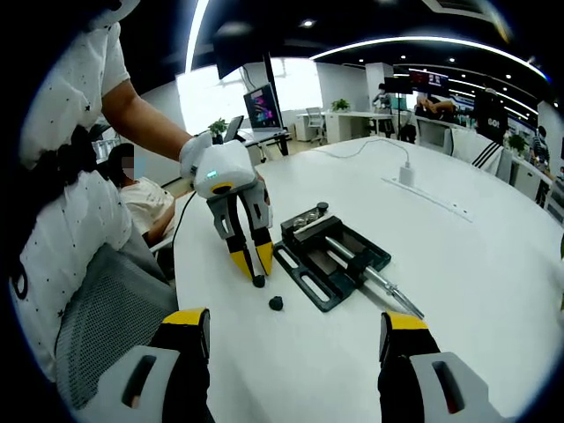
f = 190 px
Tell me the distance between the camera and pixel (228, 86). Use centimetres. Just the number. Answer: 337.2
How far into the scene is pixel (264, 337), counting from the camera? Use centimetres. Just the number. Answer: 19.4
Order pixel (374, 198) and pixel (283, 102) by distance to the camera: which is closest? Answer: pixel (374, 198)
